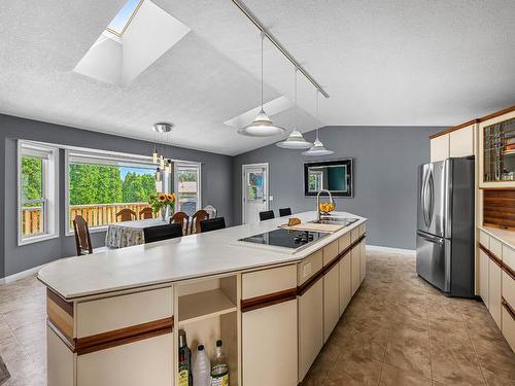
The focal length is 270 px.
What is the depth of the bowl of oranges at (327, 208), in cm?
360.5
